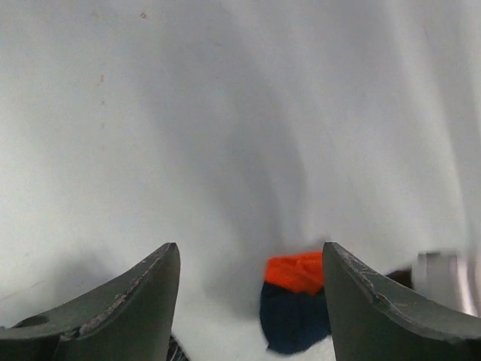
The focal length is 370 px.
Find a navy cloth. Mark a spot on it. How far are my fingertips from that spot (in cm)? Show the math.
Where the fingertips would meet: pixel (250, 253), depth ≈ 14.9 cm
Navy cloth: pixel (293, 312), depth ≈ 28.1 cm
Forward = object depth − fingertip depth = 28.1 − 14.9 = 13.2 cm
Right of the fingertips ≈ 3.1 cm
Down from the fingertips ≈ 6.2 cm
Total distance = √(forward² + right² + down²) = √(13.2² + 3.1² + 6.2²) = 14.9 cm
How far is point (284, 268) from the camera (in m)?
0.310
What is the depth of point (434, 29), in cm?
44.3
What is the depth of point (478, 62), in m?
0.494
